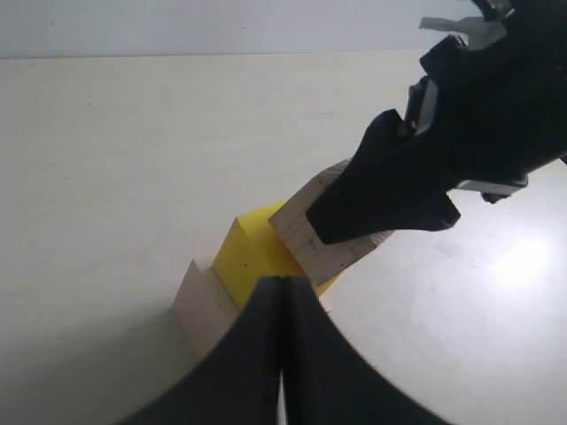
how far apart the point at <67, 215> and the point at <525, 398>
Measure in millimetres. 474mm.
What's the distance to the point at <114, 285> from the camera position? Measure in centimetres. 36.5cm.
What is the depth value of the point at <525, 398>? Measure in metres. 0.439m.
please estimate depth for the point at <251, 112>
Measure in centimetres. 57.9cm.
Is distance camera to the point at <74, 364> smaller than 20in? Yes.
